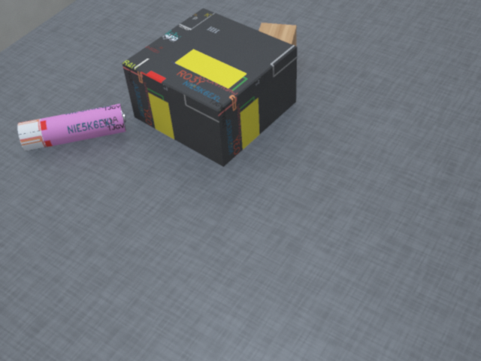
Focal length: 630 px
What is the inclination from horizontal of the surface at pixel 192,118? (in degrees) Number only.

90

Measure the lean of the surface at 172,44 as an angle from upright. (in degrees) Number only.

90

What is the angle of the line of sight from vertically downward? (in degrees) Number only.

43

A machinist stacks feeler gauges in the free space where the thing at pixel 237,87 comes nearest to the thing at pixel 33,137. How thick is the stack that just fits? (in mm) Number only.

6

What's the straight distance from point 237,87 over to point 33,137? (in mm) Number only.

133

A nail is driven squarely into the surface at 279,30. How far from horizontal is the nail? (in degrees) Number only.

90

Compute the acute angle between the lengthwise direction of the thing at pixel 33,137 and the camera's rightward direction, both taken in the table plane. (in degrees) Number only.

13

